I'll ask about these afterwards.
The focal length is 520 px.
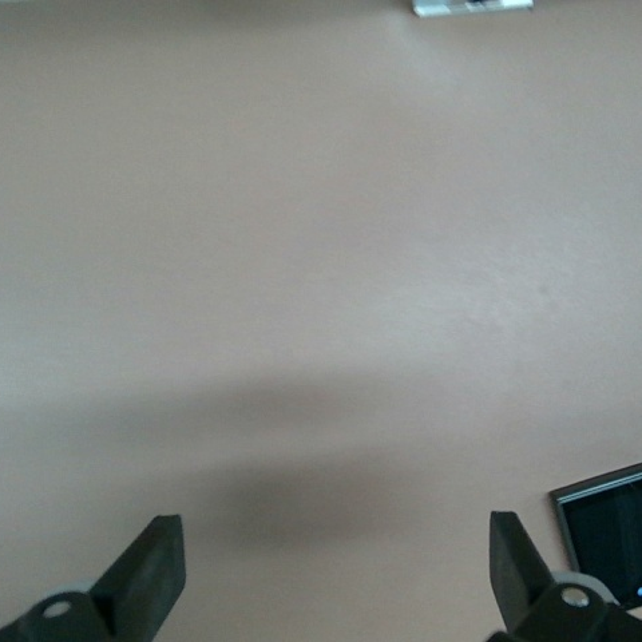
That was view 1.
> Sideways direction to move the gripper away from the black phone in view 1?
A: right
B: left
B: left
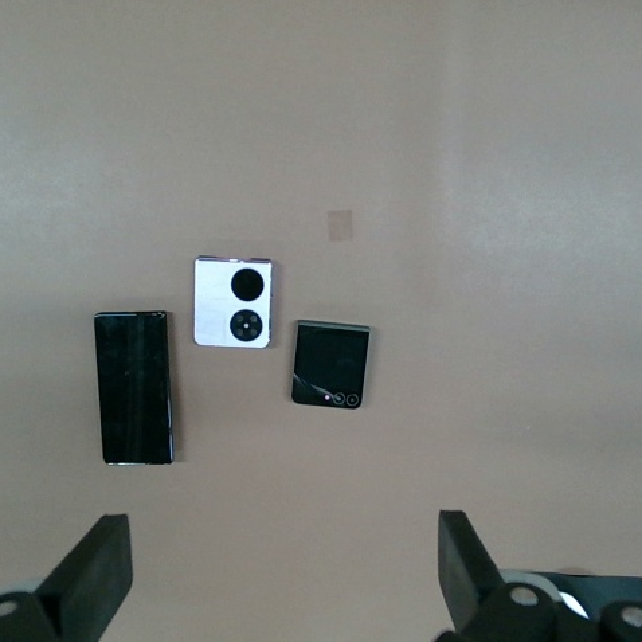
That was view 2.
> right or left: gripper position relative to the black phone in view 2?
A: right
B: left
A: right
